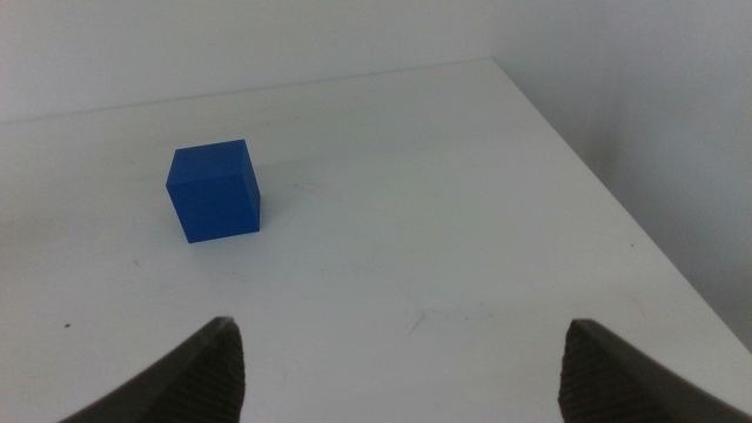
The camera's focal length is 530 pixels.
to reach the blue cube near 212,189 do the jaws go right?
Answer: Nope
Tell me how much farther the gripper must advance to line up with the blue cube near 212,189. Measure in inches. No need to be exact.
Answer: 10 in
